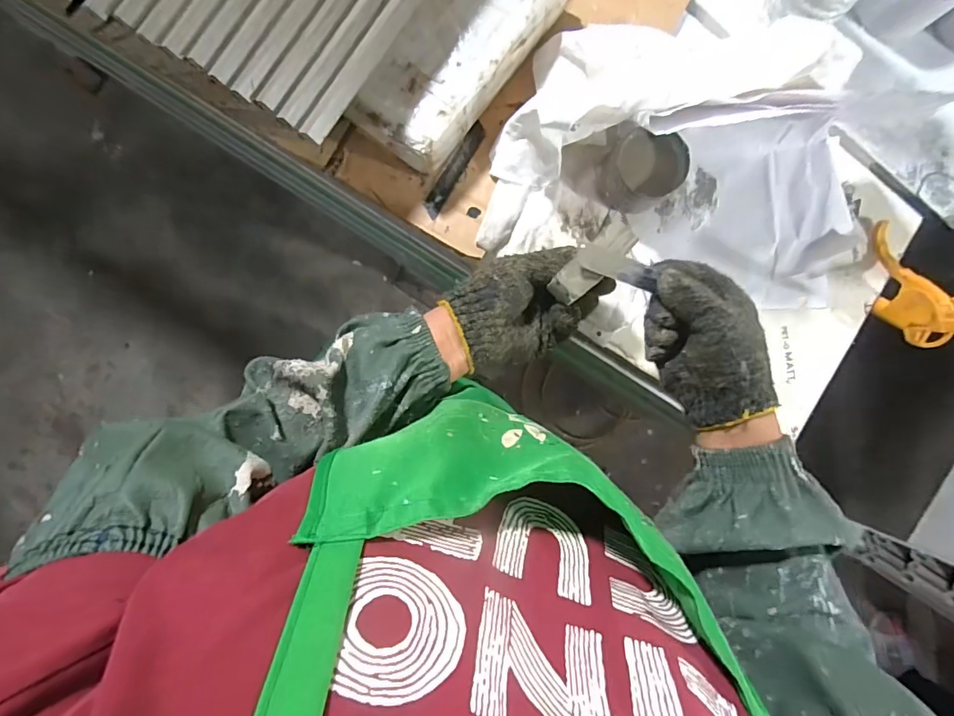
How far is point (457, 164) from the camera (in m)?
0.421
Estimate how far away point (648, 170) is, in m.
0.396
